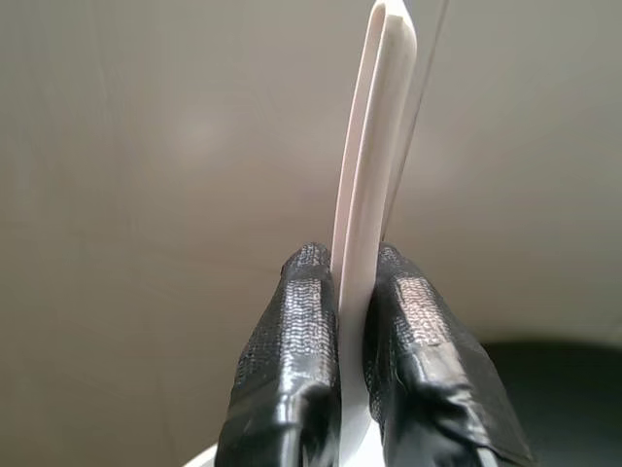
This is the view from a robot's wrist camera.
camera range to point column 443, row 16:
20.2 cm
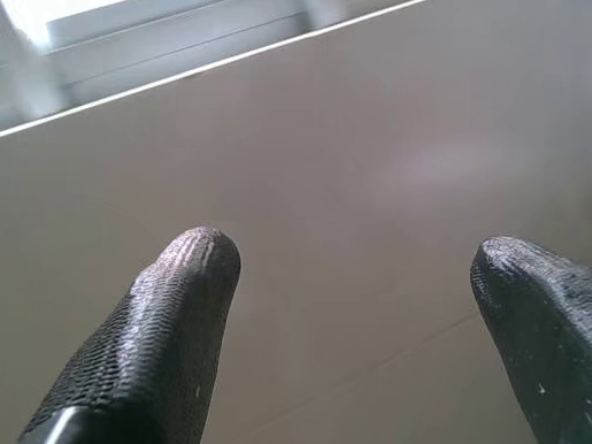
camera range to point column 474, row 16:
28.6 cm
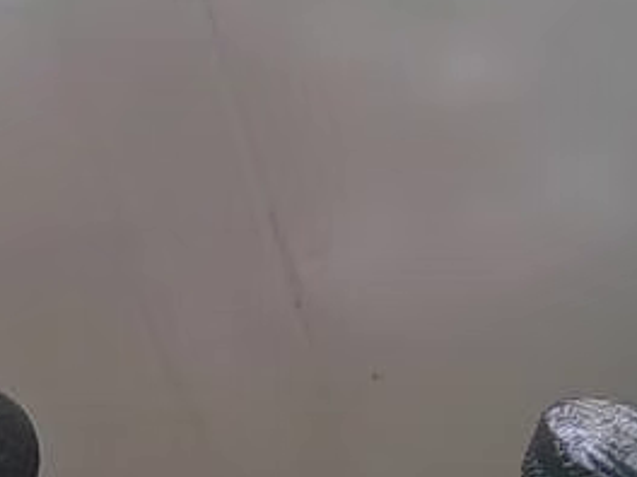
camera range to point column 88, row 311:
27.8 cm
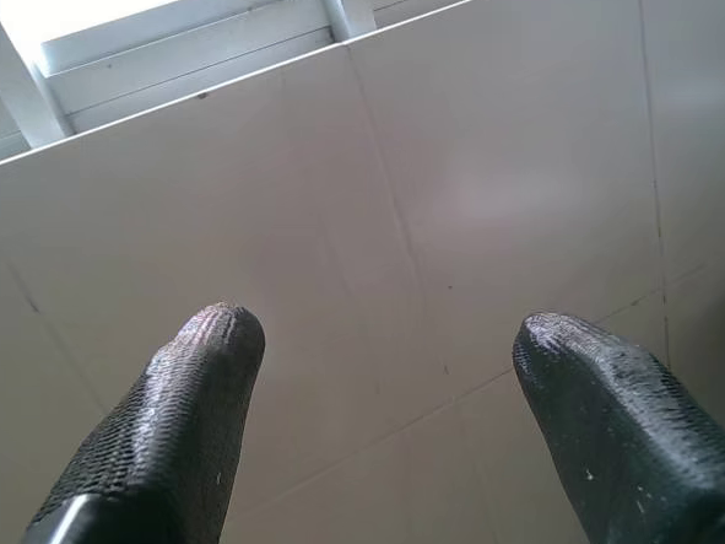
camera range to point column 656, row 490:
6.0 cm
